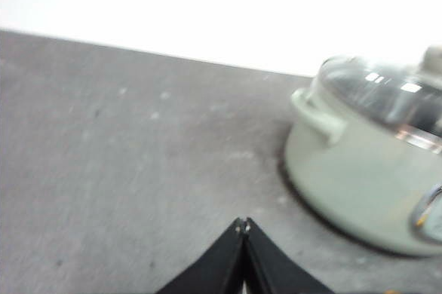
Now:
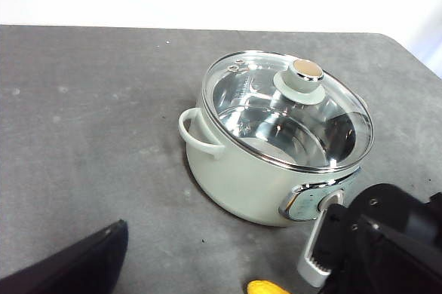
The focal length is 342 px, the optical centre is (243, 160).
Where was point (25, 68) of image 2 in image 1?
[134, 76]
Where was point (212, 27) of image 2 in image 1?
[308, 74]
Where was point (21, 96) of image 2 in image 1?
[127, 94]
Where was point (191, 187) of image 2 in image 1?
[286, 196]
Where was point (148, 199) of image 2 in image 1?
[238, 196]
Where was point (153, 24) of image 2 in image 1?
[253, 65]
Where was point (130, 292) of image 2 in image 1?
hidden
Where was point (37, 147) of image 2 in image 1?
[133, 132]
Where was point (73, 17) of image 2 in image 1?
[183, 49]
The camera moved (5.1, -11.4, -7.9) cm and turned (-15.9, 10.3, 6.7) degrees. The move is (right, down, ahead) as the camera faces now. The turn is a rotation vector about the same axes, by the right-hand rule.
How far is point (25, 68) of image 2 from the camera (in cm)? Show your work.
Same point in image 1: (134, 76)
Lens distortion: small
With the camera's turn undone = (134, 76) rotated by (15.9, -10.3, -6.7) degrees = (25, -27)
Parallax in y = -27 - 68 = -95 px
Pixels from centre = -27 - 160 = -187 px
Depth = (focal length * move down - pixels from centre * move ahead) / parallax = (342 * (-11.4) - (-187) * (-7.9)) / (-95) = (-3898.8 - 1477.3) / (-95) = -5376.1 / (-95) = 56.6 cm
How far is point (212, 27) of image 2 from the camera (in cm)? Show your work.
Same point in image 1: (308, 74)
Lens distortion: small
With the camera's turn undone = (308, 74) rotated by (15.9, -10.3, -6.7) degrees = (232, -39)
Parallax in y = -39 - 27 = -66 px
Pixels from centre = -39 - 160 = -199 px
Depth = (focal length * move down - pixels from centre * move ahead) / parallax = (342 * (-11.4) - (-199) * (-7.9)) / (-66) = (-3898.8 - 1572.1) / (-66) = -5470.9 / (-66) = 82.9 cm
